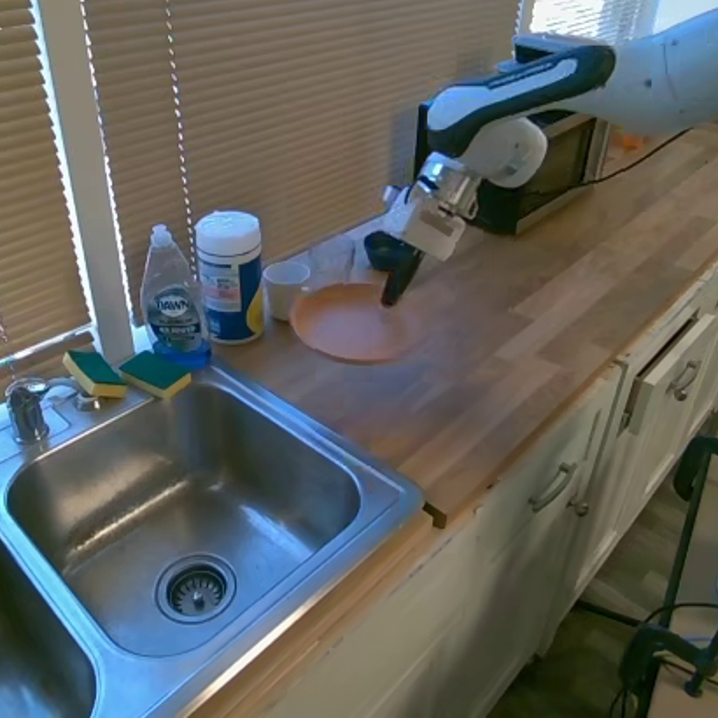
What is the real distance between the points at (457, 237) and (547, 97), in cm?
35.5
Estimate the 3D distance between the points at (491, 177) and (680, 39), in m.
0.293
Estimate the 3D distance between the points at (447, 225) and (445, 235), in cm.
1.7
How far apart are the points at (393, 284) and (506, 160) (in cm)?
25.4
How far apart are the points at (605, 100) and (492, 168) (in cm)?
19.0
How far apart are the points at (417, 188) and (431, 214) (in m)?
0.061
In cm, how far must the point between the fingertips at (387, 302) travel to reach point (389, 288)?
2.4
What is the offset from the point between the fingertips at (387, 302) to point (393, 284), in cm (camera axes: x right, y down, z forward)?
0.6, -2.7, -1.4
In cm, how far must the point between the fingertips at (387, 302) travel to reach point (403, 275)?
5.2
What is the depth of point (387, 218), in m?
1.007
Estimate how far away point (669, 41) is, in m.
0.739
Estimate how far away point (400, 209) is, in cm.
100.0
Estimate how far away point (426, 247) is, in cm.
107.6
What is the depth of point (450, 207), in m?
1.052
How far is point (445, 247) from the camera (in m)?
1.128
